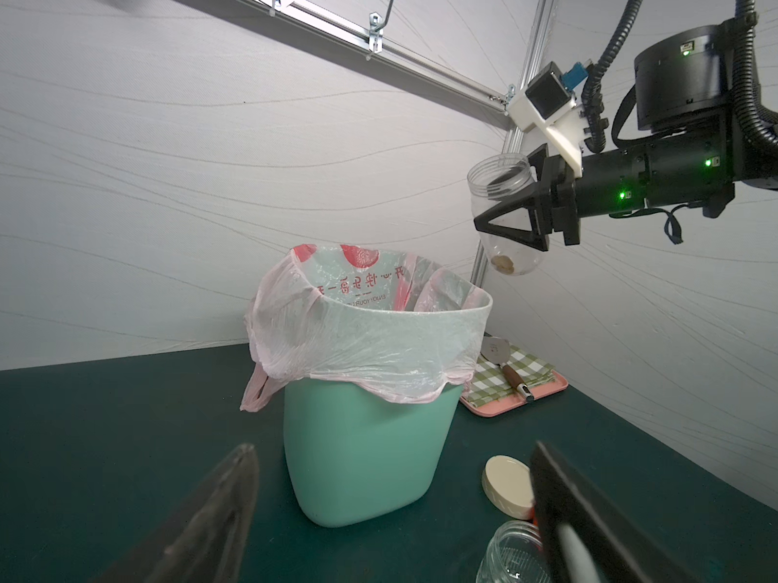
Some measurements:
Which item is closer to the fingertips of the robot's gripper, the beige lid at pixel column 506, row 478 or the mint-green bin at pixel column 364, row 446?
Options: the mint-green bin | the beige lid
Answer: the mint-green bin
To reach the jar at pixel column 500, row 175, does the mint-green bin at pixel column 364, row 446 need to go left or right, judging by the image?
Options: right | left
Answer: right
To bring the beige lid at pixel column 506, row 478 over to the jar at pixel column 500, row 175, does the robot need to move it down or up in the image?
Options: up | down
Answer: up
